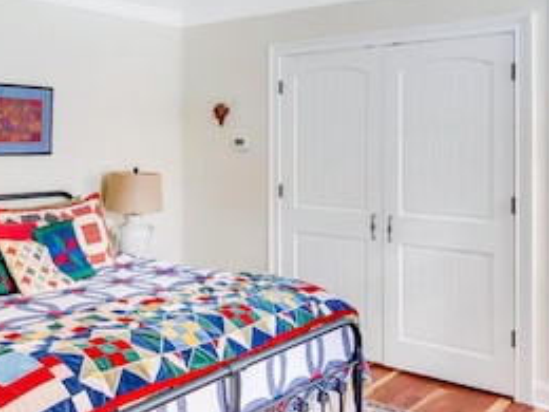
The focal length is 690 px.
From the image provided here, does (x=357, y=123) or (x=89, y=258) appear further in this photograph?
(x=357, y=123)

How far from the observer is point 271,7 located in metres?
4.59

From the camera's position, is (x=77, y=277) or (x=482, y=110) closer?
(x=77, y=277)

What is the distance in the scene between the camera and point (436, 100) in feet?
13.4

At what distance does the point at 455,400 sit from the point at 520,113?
157 cm

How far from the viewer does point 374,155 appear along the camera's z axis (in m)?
4.33

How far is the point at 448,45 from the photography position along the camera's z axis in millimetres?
4015

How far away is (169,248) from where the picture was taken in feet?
16.6

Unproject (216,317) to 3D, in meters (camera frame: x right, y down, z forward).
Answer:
(-0.23, 0.42, 2.60)

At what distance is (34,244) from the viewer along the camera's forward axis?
318cm

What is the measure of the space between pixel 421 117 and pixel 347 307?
4.72 ft

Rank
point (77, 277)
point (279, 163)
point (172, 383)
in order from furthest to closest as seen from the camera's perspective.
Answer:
point (279, 163) → point (77, 277) → point (172, 383)

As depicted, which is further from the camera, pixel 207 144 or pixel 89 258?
pixel 207 144

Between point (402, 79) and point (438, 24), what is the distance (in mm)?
367

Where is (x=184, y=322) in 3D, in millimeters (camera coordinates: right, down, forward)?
(-335, 422, 2518)

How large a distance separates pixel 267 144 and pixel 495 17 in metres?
1.62

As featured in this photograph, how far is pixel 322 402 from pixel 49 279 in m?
1.33

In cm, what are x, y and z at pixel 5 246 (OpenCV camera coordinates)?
(-125, 19, 307)

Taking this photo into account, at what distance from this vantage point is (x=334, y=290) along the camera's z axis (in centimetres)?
457

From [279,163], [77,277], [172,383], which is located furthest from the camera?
[279,163]

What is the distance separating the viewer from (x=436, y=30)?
4026mm

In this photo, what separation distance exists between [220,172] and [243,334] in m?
2.48

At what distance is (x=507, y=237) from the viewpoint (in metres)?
3.90
